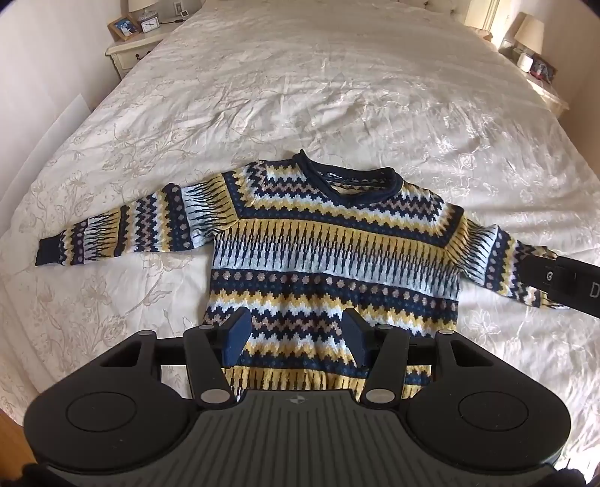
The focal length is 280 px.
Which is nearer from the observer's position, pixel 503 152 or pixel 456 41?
pixel 503 152

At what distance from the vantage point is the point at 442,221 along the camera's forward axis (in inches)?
17.92

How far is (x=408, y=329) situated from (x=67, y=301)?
58.4 cm

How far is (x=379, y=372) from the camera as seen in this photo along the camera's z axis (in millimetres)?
70

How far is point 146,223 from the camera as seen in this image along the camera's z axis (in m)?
0.447

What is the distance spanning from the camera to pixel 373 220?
0.450 m

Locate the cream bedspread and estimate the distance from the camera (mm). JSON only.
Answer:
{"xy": [300, 93], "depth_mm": 635}

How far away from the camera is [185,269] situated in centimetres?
41.5

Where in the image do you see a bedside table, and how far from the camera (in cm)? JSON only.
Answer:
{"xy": [132, 48], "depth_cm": 112.0}

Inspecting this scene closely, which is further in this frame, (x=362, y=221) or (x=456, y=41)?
(x=456, y=41)

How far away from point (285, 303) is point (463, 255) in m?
0.308

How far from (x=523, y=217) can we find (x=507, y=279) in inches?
6.64

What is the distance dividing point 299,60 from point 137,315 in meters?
0.820

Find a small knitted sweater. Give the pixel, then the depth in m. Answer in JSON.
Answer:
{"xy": [329, 258], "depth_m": 0.423}

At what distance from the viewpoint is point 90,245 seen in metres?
0.421

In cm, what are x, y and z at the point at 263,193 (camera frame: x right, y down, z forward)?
(-5.8, -9.6, 47.0)

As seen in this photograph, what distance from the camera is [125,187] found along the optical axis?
0.490 metres

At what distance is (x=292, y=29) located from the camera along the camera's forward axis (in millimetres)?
872

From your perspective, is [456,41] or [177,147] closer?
[177,147]

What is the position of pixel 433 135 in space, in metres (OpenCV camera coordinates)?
(0.329, -0.277, 0.578)
